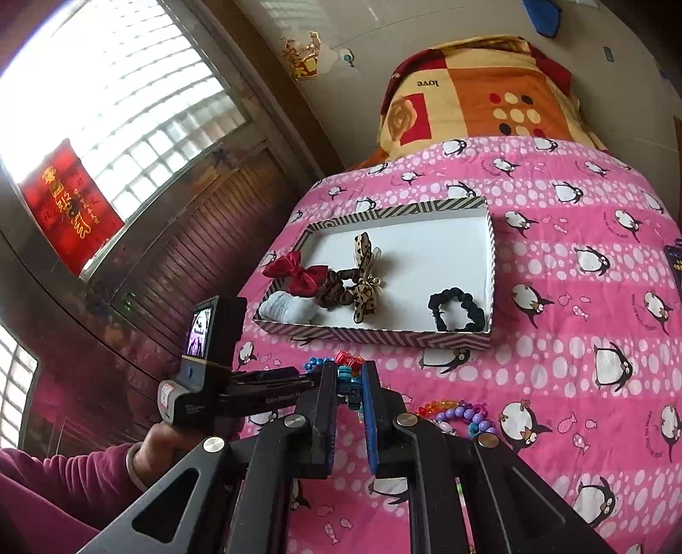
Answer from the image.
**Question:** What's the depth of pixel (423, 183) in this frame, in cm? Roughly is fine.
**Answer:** It's roughly 44 centimetres from the lens.

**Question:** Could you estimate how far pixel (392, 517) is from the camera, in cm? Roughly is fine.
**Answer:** 17 centimetres.

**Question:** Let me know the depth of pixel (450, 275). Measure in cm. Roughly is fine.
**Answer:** About 31 centimetres from the camera.

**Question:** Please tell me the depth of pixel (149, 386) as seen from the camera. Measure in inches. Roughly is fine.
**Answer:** Around 18 inches.

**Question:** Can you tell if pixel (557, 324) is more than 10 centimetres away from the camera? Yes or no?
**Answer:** Yes

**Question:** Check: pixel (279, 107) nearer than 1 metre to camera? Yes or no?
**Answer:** Yes

